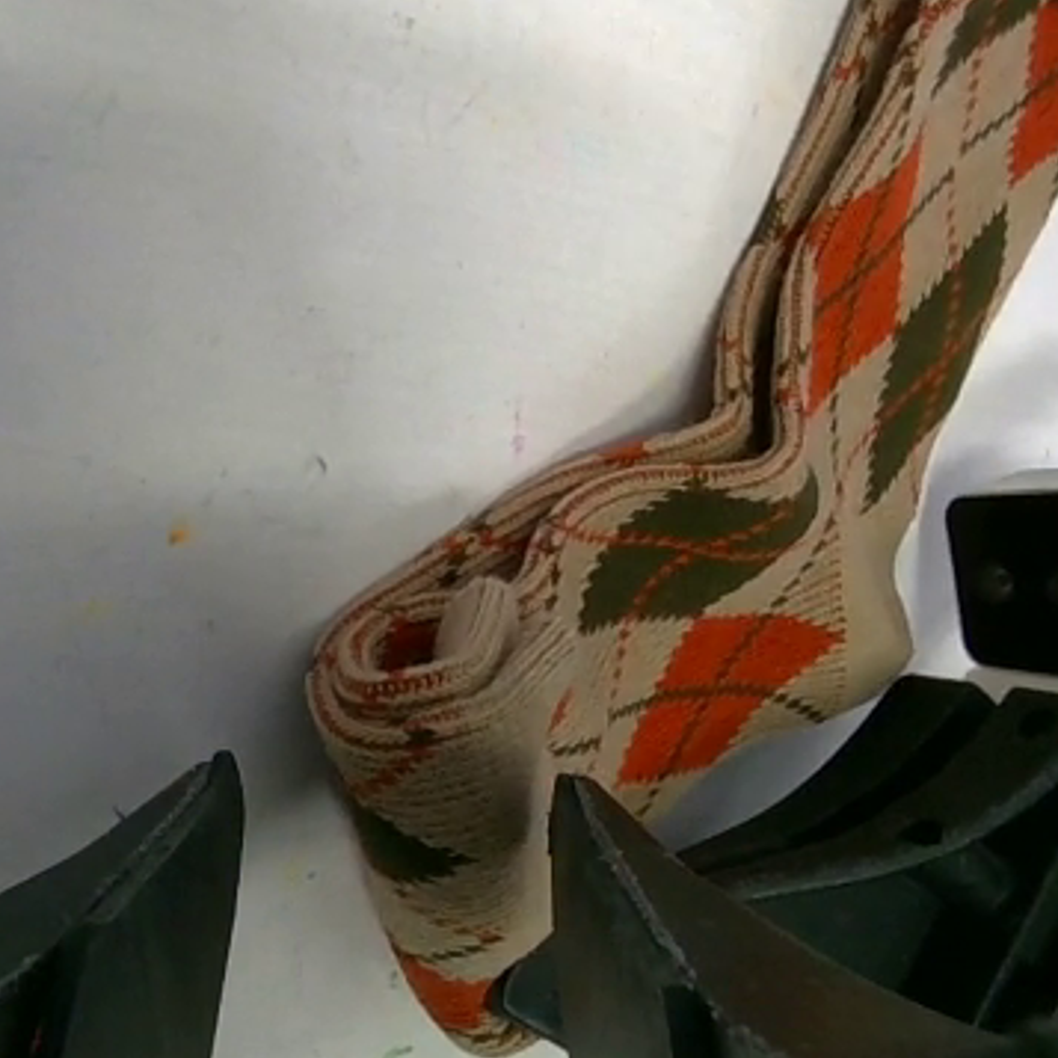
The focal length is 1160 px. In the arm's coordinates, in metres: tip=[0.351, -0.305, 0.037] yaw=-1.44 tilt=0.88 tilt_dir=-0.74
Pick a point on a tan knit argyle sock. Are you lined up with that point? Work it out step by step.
Tan knit argyle sock: at (677, 597)
Going straight down, the gripper lands at: (361, 776)
Gap right in the picture ≈ 0.070 m
Gap up in the picture ≈ 0.010 m
Picture right, in the arm's axes = (cos(yaw), sin(yaw)) = (cos(-1.44), sin(-1.44)) = (0.130, -0.991)
Picture up, in the arm's axes = (-sin(yaw), cos(yaw)) = (0.991, 0.130)
Move = gap right · picture right + gap up · picture up = 0.070 · (0.130, -0.991) + 0.010 · (0.991, 0.130) = (0.019, -0.068) m
Goal = tip + move = (0.351, -0.305) + (0.019, -0.068) = (0.370, -0.373) m
Length of the move = √(0.019² + (-0.068)²) = 0.071 m
Lined up (within 0.02 m)? 0.071 ≥ 0.02, so no
